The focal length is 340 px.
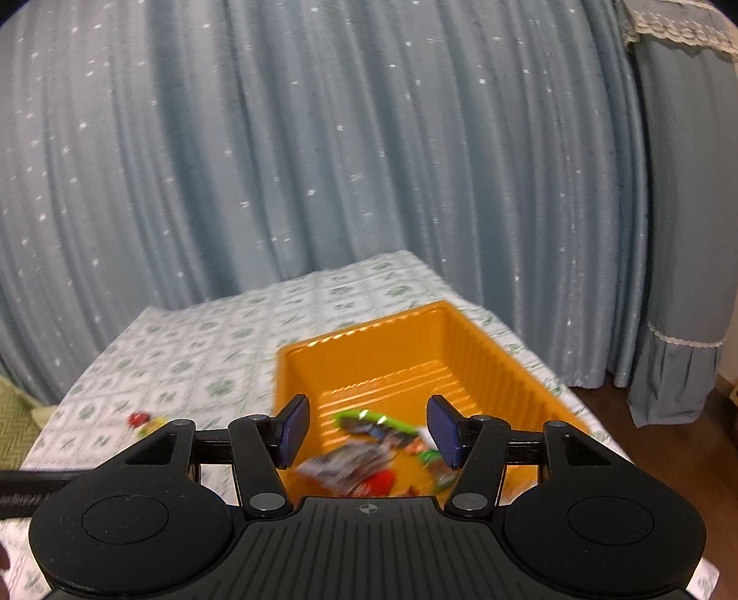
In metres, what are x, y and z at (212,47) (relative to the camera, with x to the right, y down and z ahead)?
(-0.388, -0.679, 0.596)

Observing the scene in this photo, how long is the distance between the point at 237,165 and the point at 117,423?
2.061 ft

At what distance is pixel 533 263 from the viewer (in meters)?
1.009

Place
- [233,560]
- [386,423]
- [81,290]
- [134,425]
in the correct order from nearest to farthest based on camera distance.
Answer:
[233,560]
[386,423]
[134,425]
[81,290]

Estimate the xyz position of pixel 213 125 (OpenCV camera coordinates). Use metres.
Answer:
(-0.375, -0.469, 0.680)

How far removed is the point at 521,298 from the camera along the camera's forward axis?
37.79 inches

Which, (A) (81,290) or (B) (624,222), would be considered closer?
(A) (81,290)

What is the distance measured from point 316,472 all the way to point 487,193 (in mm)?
878

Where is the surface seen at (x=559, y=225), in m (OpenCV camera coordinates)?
(0.644, -0.316, 1.003)

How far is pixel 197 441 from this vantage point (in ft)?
0.267

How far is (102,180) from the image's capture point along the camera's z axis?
2.294 ft

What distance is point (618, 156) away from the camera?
0.829 meters

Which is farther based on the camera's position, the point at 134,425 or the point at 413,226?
the point at 413,226

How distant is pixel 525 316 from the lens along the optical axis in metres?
1.014

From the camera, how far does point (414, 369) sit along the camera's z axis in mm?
410

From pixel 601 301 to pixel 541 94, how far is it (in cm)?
75.1

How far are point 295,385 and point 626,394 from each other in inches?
56.06

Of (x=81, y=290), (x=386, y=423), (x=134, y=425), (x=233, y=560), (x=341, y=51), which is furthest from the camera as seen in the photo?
(x=81, y=290)

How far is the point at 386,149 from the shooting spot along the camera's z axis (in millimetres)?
784

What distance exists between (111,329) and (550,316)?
1.526 m

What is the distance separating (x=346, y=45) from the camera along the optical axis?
2.164 feet

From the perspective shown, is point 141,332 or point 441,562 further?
point 141,332

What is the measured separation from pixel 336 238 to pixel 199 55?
2.103 feet
